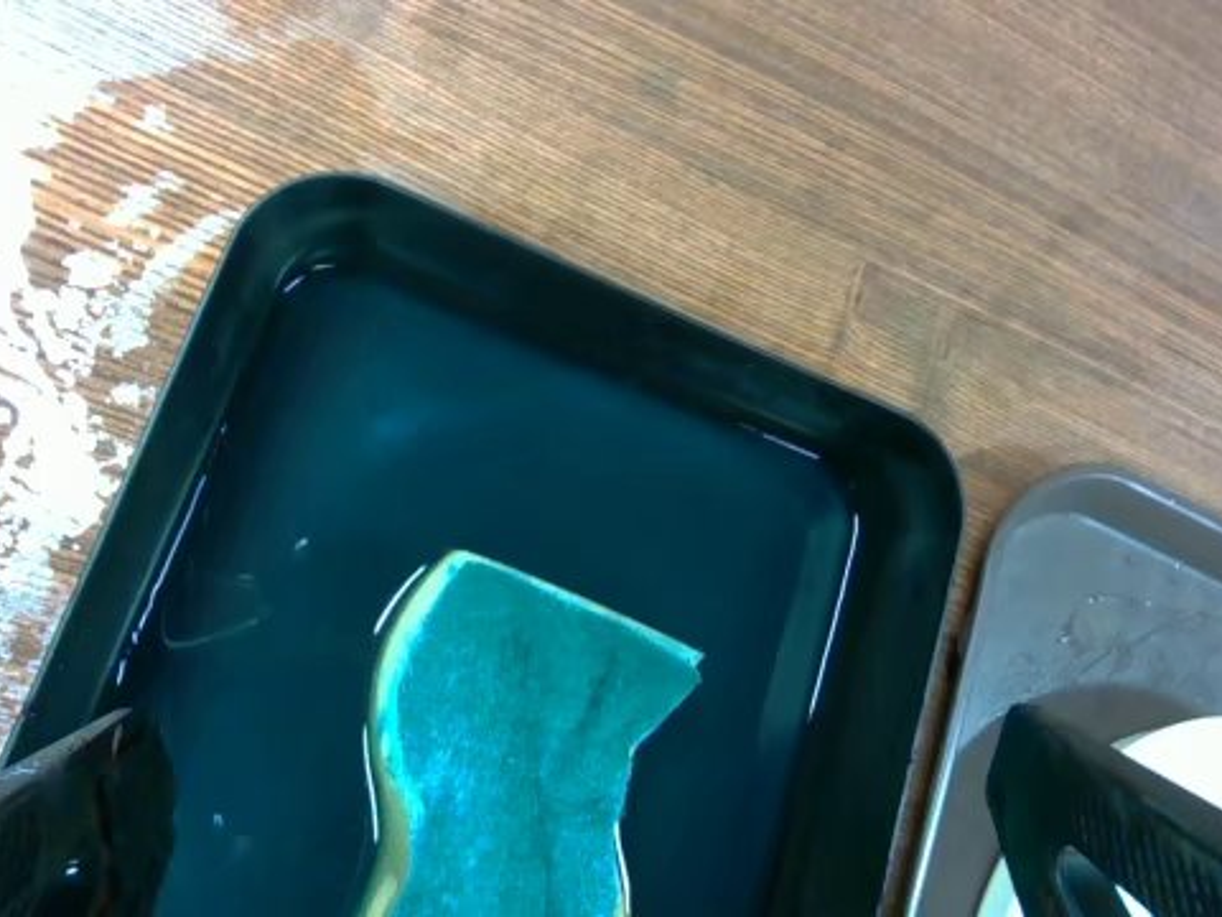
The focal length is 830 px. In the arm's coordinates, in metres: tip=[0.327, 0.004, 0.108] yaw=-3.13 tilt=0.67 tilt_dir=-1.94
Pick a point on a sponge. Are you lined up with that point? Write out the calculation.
Sponge: pixel (523, 727)
Going straight down, the gripper lands at: (463, 678)
Error right in the image ~ 0.014 m
Error up in the image ~ -0.011 m
Image right, in the arm's axes = (cos(yaw), sin(yaw)) = (cos(-3.13), sin(-3.13)) = (-1.000, -0.012)
Image up, in the arm's axes = (-sin(yaw), cos(yaw)) = (0.012, -1.000)
Move = error right * image right + error up * image up = 0.014 * (-1.000, -0.012) + (-0.011) * (0.012, -1.000) = (-0.014, 0.011) m
New position = tip + move = (0.327, 0.004) + (-0.014, 0.011) = (0.313, 0.015) m
Length of the move = sqrt((-0.014)**2 + 0.011**2) = 0.018 m
Lined up (within 0.02 m)? 0.018 < 0.02, so yes
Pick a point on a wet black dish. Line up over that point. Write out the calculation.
Wet black dish: pixel (602, 294)
Going straight down, the gripper lands at: (463, 678)
Error right in the image ~ 0.029 m
Error up in the image ~ 0.088 m
Image right, in the arm's axes = (cos(yaw), sin(yaw)) = (cos(-3.13), sin(-3.13)) = (-1.000, -0.012)
Image up, in the arm's axes = (-sin(yaw), cos(yaw)) = (0.012, -1.000)
Move = error right * image right + error up * image up = 0.029 * (-1.000, -0.012) + 0.088 * (0.012, -1.000) = (-0.028, -0.088) m
New position = tip + move = (0.327, 0.004) + (-0.028, -0.088) = (0.299, -0.084) m
Length of the move = sqrt((-0.028)**2 + (-0.088)**2) = 0.092 m
Lined up before the move (within 0.02 m)? 0.092 >= 0.02, so no
